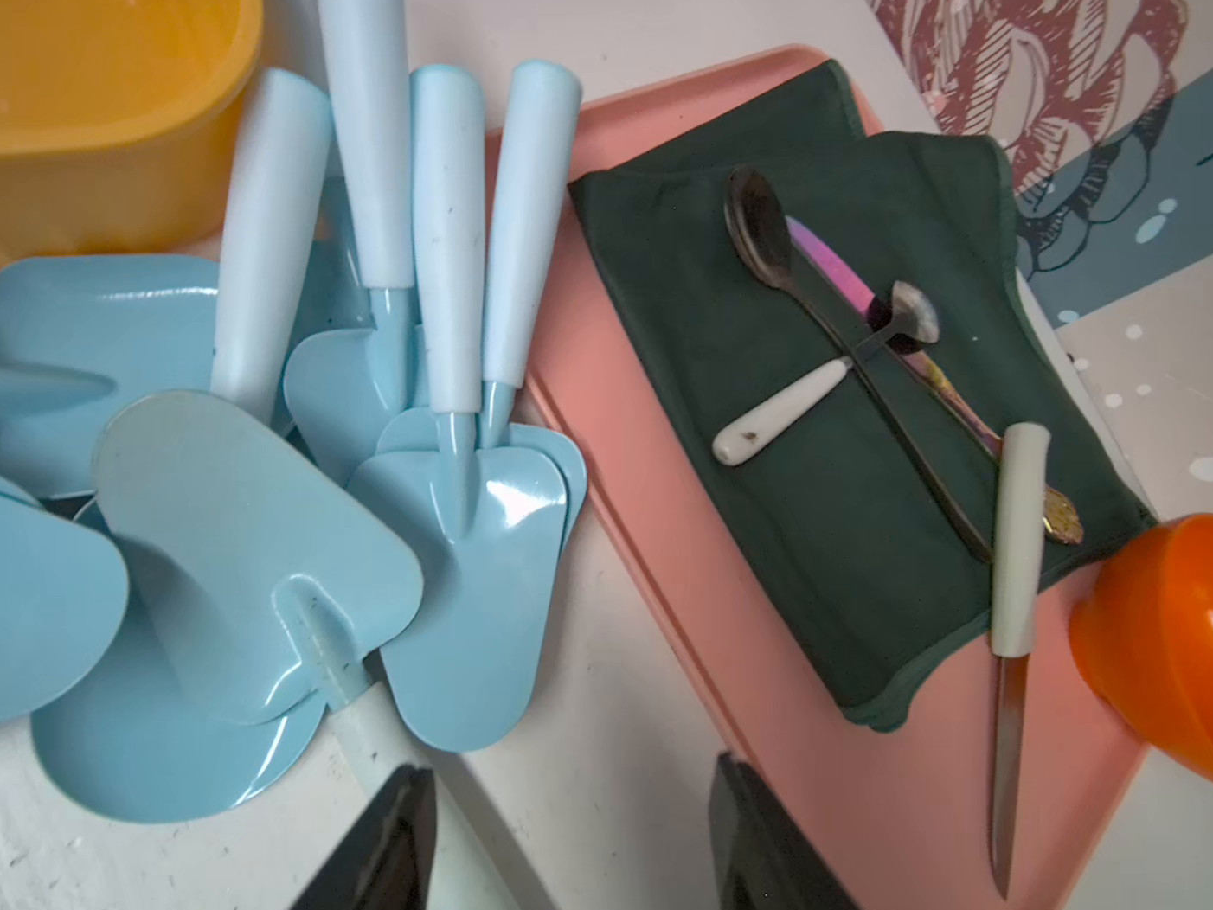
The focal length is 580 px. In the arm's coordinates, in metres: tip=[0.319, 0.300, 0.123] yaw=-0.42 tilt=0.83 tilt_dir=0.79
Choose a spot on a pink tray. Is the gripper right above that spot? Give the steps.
Pink tray: at (886, 799)
Spot straight below the gripper: (460, 726)
Gap right in the image ≈ 0.179 m
Gap up in the image ≈ -0.032 m
Image right, in the arm's axes = (cos(yaw), sin(yaw)) = (cos(-0.42), sin(-0.42)) = (0.913, -0.408)
Image up, in the arm's axes = (-sin(yaw), cos(yaw)) = (0.408, 0.913)
Move = gap right × image right + gap up × image up = 0.179 × (0.913, -0.408) + (-0.032) × (0.408, 0.913) = (0.150, -0.102) m
Target = tip + move = (0.319, 0.300) + (0.150, -0.102) = (0.469, 0.198) m
Length of the move = √(0.150² + (-0.102)²) = 0.181 m
Lined up (within 0.02 m)? 0.181 ≥ 0.02, so no
